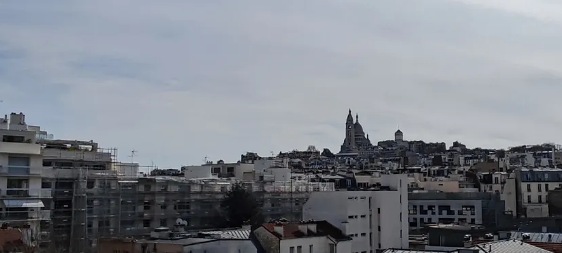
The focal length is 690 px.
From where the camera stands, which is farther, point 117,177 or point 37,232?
point 117,177

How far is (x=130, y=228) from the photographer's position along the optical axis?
198 feet

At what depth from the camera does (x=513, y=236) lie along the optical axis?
47753mm

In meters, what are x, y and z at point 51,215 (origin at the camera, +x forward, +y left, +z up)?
(61.75, 19.63, -7.73)

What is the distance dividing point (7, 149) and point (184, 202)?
606 inches

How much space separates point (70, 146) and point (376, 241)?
36.1m

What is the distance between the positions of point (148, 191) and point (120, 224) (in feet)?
11.9

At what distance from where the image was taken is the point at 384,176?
6812 centimetres

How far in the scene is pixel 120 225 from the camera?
59.9m

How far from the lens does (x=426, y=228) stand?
247ft

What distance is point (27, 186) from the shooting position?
60131mm

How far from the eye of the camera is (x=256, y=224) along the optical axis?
204 feet

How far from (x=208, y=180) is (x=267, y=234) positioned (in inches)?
1201

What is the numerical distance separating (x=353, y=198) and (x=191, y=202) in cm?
1586

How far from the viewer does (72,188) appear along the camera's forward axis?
2513 inches

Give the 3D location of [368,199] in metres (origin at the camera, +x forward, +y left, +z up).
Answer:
(58.89, -7.71, -6.32)

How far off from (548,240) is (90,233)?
121 feet

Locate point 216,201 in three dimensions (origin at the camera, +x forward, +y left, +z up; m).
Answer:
(66.45, 5.98, -7.16)

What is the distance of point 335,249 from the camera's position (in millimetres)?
47616
